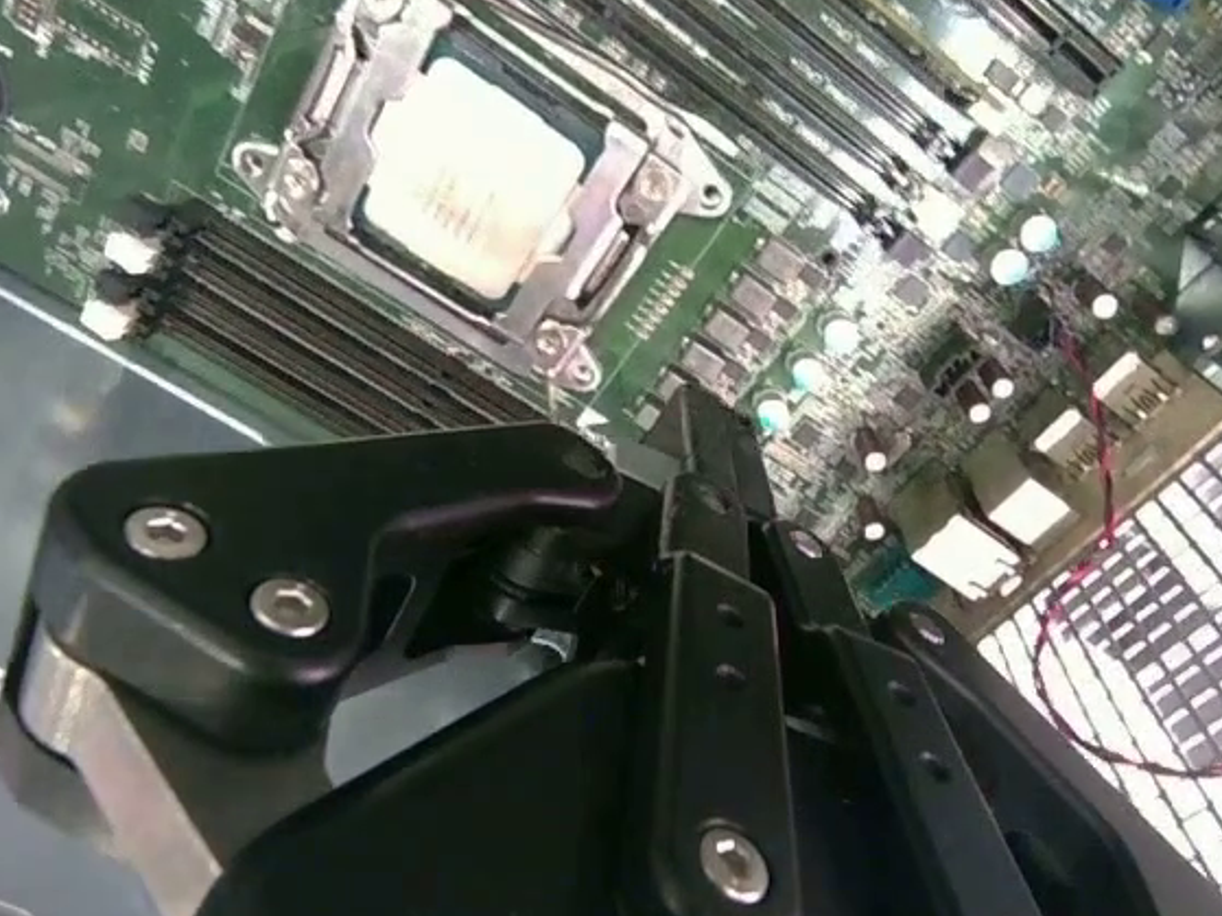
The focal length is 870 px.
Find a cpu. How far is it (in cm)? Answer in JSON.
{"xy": [468, 175], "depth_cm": 19.9}
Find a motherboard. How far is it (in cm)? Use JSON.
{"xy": [866, 291], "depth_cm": 21.6}
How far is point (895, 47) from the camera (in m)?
0.186
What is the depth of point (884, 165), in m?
0.196
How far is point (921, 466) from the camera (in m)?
0.239
